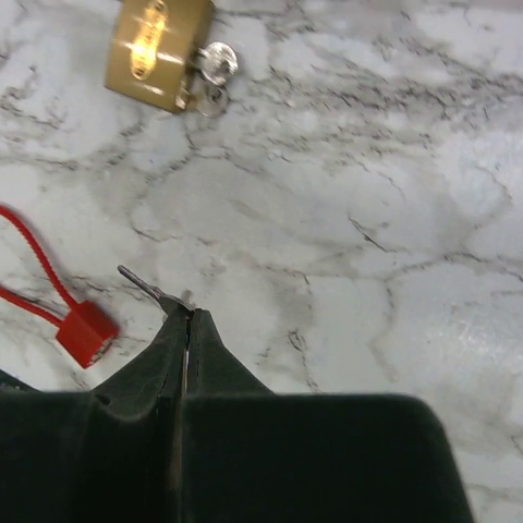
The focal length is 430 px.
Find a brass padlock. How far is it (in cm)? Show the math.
Location: (159, 37)
Edges: (114, 36), (197, 57)
Span in pixels = sqrt((197 - 114)**2 + (57 - 36)**2) = 86 px
True span ~ 4.6 cm
Depth = focal length * true span / span in pixels = 430 * 4.6 / 86 = 23.0 cm
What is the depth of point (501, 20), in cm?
17.9
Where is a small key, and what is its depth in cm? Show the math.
Location: (220, 62)
Edges: (216, 41), (220, 85)
Span in pixels = sqrt((220 - 216)**2 + (85 - 41)**2) = 44 px
True span ~ 2.2 cm
Depth = focal length * true span / span in pixels = 430 * 2.2 / 44 = 21.5 cm
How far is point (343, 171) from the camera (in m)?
0.214
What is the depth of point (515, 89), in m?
0.183
